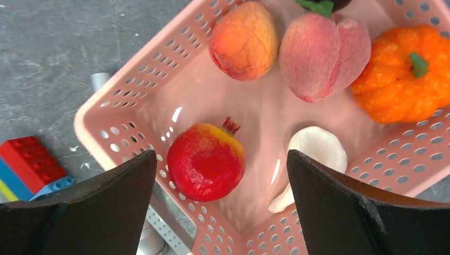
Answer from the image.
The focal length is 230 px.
Q1. If the robot kept only the right half of the image, would the part of the pink basket at pixel [106, 127] still be visible?
A1. no

Q2. Should I advise someone starting from the orange-yellow fruit at pixel [244, 40] to search to the right in the image for the orange pumpkin?
A2. yes

Q3. Quick one: tapping the orange-yellow fruit at pixel [244, 40] to move it nearer the orange pumpkin. left or right side, as seen in the image?
A3. left

